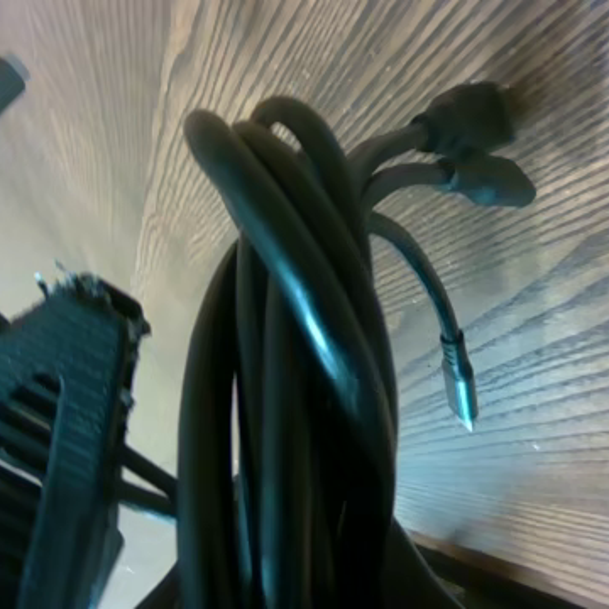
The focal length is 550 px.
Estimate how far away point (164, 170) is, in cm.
35.3
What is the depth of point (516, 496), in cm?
28.0
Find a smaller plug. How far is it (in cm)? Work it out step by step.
Pixel: (491, 180)
Opposite edges: (487, 205), (490, 156)
Span in pixels = √((490 - 487)² + (205 - 156)²) = 49 px
Physical span ≈ 1.4 cm
Distance = focal length × physical span / span in pixels = 550 × 1.4 / 49 = 15.7 cm
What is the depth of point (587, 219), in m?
0.150
